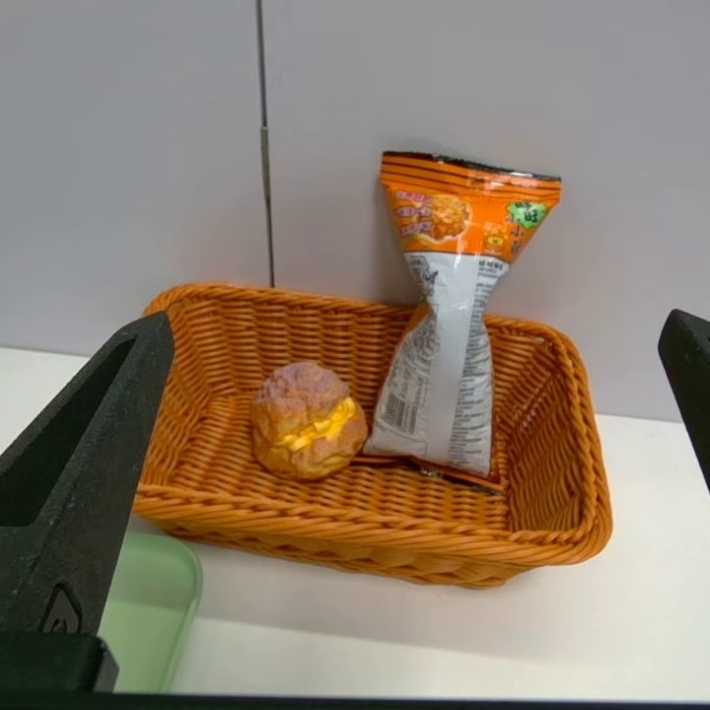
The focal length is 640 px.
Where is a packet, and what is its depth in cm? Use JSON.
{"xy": [469, 208], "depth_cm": 37.5}
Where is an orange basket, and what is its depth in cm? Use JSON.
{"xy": [382, 521], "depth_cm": 31.5}
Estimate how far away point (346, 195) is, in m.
0.413
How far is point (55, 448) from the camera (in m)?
0.085
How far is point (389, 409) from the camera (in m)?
0.413
